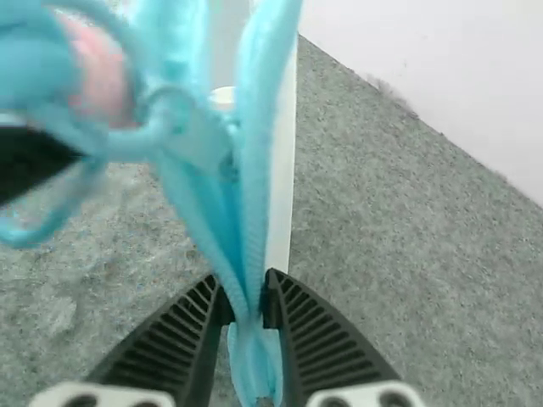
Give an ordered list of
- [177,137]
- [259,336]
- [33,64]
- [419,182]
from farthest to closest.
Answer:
[419,182] > [259,336] > [177,137] > [33,64]

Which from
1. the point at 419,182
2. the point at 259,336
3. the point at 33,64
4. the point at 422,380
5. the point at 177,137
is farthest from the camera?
the point at 419,182

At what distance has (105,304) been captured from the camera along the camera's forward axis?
236 mm

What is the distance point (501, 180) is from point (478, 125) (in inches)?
2.34

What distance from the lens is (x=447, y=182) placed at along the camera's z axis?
353 mm

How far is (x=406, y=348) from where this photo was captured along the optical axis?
0.263m

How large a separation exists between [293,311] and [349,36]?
371 mm

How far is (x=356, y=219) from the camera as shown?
1.012ft

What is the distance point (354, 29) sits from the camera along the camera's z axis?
0.403 metres

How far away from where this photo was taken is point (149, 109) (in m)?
0.090

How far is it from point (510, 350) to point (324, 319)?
0.806ft

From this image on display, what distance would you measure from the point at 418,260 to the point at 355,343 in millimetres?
224

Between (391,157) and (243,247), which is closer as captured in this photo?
(243,247)

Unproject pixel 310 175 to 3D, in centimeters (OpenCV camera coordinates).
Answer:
(2.7, -2.5, 32.0)

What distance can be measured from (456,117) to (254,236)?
1.133 feet

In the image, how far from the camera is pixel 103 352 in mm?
223

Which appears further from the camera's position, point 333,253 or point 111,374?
point 333,253

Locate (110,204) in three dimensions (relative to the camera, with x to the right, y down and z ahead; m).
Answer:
(-0.118, 0.000, 0.270)

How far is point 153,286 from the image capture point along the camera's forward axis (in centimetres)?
24.8

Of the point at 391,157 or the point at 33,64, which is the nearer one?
the point at 33,64

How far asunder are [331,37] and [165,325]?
15.46 inches

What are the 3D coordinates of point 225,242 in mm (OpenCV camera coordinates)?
(-16, 11, 116)

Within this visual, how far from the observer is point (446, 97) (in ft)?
1.272
